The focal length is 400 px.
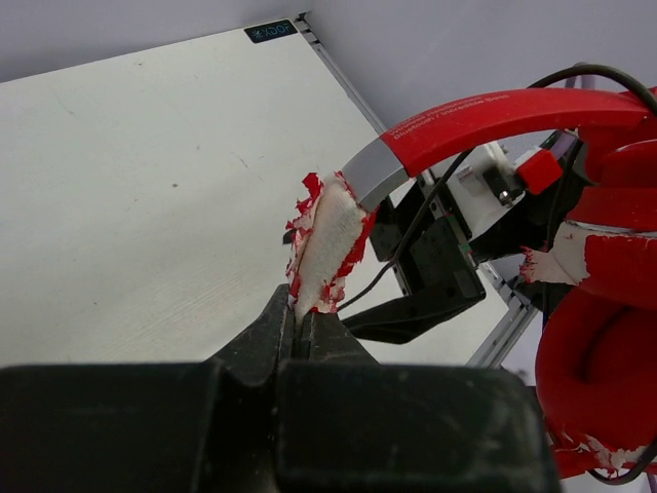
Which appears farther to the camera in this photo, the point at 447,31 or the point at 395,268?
the point at 447,31

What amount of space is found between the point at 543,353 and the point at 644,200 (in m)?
0.066

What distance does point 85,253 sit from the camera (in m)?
0.480

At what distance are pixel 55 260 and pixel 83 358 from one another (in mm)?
120

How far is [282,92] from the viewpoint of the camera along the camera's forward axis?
0.701m

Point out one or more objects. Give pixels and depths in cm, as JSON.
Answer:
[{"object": "torn white-and-red padding", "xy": [329, 247], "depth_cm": 10.8}, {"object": "headband", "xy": [482, 118], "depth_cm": 10.2}]

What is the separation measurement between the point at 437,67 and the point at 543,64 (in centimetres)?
17.1

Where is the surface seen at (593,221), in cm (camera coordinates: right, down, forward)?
(8.4, -0.9, 12.3)

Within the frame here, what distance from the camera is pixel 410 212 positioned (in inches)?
12.40

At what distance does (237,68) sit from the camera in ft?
2.223

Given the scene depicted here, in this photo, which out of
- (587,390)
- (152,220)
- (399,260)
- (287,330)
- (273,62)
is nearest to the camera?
(287,330)

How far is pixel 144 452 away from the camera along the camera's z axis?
0.030 m

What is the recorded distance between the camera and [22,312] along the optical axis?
43.4 centimetres

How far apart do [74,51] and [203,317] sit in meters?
0.404

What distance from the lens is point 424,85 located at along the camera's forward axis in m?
0.729

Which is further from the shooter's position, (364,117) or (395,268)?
(364,117)

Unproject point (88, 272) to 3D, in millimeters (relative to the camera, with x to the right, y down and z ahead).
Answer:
(-276, 26, 475)

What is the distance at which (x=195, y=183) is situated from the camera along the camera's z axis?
57.3 centimetres
